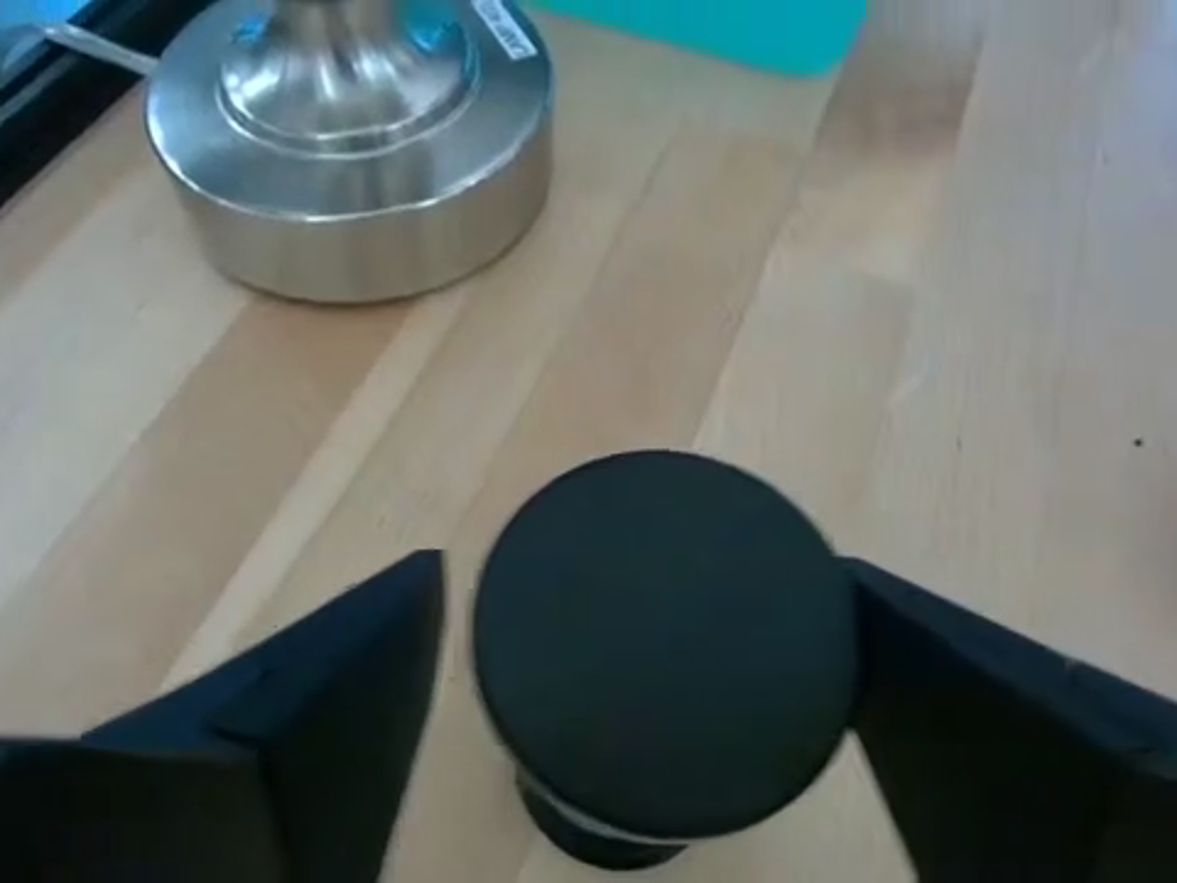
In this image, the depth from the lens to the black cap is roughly 9.0cm.
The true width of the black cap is 4.5cm.
